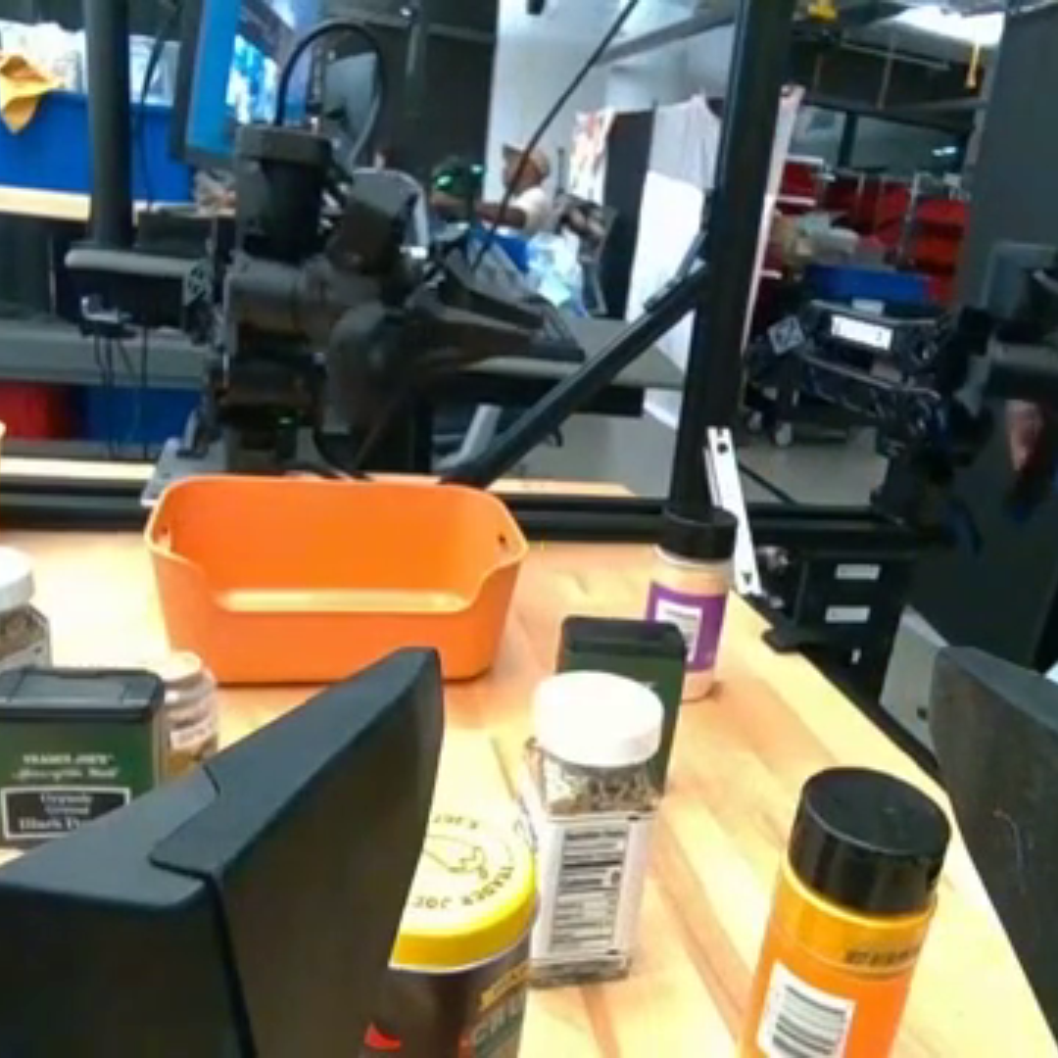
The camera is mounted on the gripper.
Pushed sideways the short way to the frame's border, which border does the orange tray at (324, 574) hit, right or left? -> left
A crop window starts centred on the image; to bring it closer to the orange tray at (324, 574), should it slide left or right? -> left
